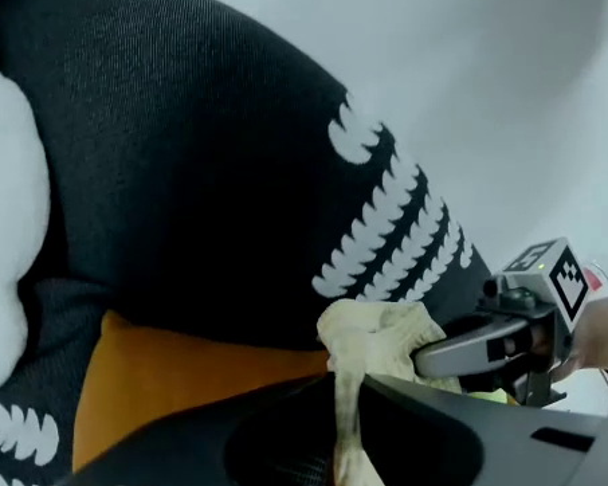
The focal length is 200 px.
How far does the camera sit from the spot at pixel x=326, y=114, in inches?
6.0 in
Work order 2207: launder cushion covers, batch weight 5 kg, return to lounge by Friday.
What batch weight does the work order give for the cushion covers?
The work order gives a batch weight of 5 kg.
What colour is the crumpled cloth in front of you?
The crumpled cloth is a pale cream yellow.
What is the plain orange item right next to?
It is right next to the dark fabric with white patterns.
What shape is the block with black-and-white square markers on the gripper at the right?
A cube
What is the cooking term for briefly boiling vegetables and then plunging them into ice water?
Blanching
